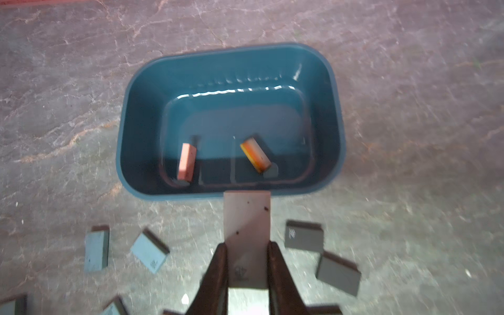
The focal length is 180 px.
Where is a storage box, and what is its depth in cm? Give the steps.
Pixel: (131, 109)
Opposite edges: (119, 128), (341, 116)
Apparent span = √((341 - 119)² + (128 - 116)²) = 222 px
Actual span ≈ 24.6 cm
Depth = focal length × actual span / apparent span = 180 × 24.6 / 222 = 19.9 cm
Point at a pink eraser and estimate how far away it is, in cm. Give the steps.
Pixel: (186, 162)
Opposite edges: (184, 180), (190, 144)
Apparent span = √((190 - 184)² + (180 - 144)²) = 36 px
Actual span ≈ 4.4 cm
Depth = focal length × actual span / apparent span = 180 × 4.4 / 36 = 22.0 cm
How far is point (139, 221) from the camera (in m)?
0.24
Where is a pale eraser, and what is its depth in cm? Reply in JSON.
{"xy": [247, 218], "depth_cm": 9.2}
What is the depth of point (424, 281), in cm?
20.0
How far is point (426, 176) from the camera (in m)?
0.22
